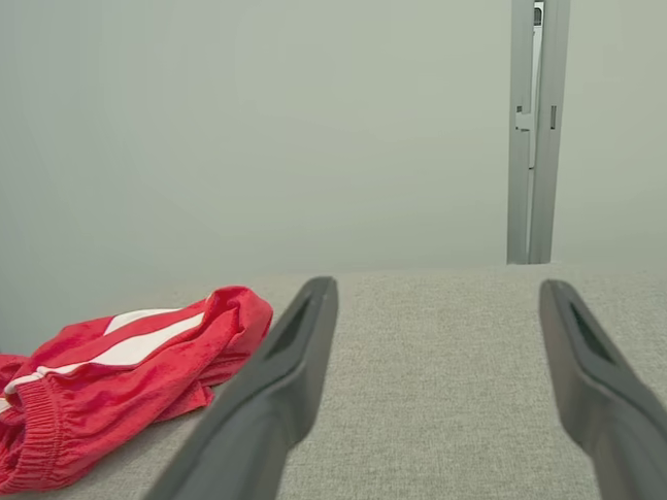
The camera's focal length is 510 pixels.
Comparing how far the spot at (633,31) and the spot at (256,159) are from the camera, the nearer is the spot at (633,31).
The distance between the lens and the spot at (76,318) is 1025 millimetres.
As for the spot at (203,194) and the spot at (449,348), the farther away is the spot at (203,194).
From the lens, the spot at (186,204) is about 897 millimetres away.
